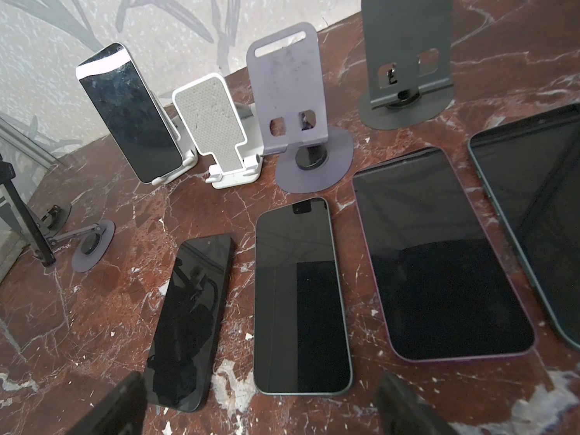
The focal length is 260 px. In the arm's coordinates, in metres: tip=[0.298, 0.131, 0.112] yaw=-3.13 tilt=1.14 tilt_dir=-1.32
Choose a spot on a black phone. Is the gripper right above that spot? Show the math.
Black phone: pixel (177, 374)
Going straight down, the gripper lands at: (328, 405)
Gap right in the image ≈ -0.124 m
Gap up in the image ≈ 0.026 m
Image right, in the arm's axes = (cos(yaw), sin(yaw)) = (cos(-3.13), sin(-3.13)) = (-1.000, -0.012)
Image up, in the arm's axes = (-sin(yaw), cos(yaw)) = (0.012, -1.000)
Move = gap right * image right + gap up * image up = -0.124 * (-1.000, -0.012) + 0.026 * (0.012, -1.000) = (0.124, -0.025) m
Goal = tip + move = (0.298, 0.131) + (0.124, -0.025) = (0.422, 0.106) m
Length of the move = sqrt(0.124^2 + (-0.025)^2) = 0.126 m
Lined up (within 0.02 m)? 0.126 >= 0.02, so no
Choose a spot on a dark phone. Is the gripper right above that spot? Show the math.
Dark phone: pixel (454, 314)
Going straight down, the gripper lands at: (328, 405)
Gap right in the image ≈ 0.085 m
Gap up in the image ≈ 0.039 m
Image right, in the arm's axes = (cos(yaw), sin(yaw)) = (cos(-3.13), sin(-3.13)) = (-1.000, -0.012)
Image up, in the arm's axes = (-sin(yaw), cos(yaw)) = (0.012, -1.000)
Move = gap right * image right + gap up * image up = 0.085 * (-1.000, -0.012) + 0.039 * (0.012, -1.000) = (-0.085, -0.040) m
Goal = tip + move = (0.298, 0.131) + (-0.085, -0.040) = (0.213, 0.091) m
Length of the move = sqrt((-0.085)^2 + (-0.040)^2) = 0.094 m
Lined up (within 0.02 m)? 0.094 >= 0.02, so no
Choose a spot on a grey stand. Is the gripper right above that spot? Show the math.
Grey stand: pixel (408, 94)
Going straight down, the gripper lands at: (328, 405)
Gap right in the image ≈ 0.117 m
Gap up in the image ≈ 0.220 m
Image right, in the arm's axes = (cos(yaw), sin(yaw)) = (cos(-3.13), sin(-3.13)) = (-1.000, -0.012)
Image up, in the arm's axes = (-sin(yaw), cos(yaw)) = (0.012, -1.000)
Move = gap right * image right + gap up * image up = 0.117 * (-1.000, -0.012) + 0.220 * (0.012, -1.000) = (-0.114, -0.221) m
Goal = tip + move = (0.298, 0.131) + (-0.114, -0.221) = (0.184, -0.090) m
Length of the move = sqrt((-0.114)^2 + (-0.221)^2) = 0.249 m
Lined up (within 0.02 m)? 0.249 >= 0.02, so no
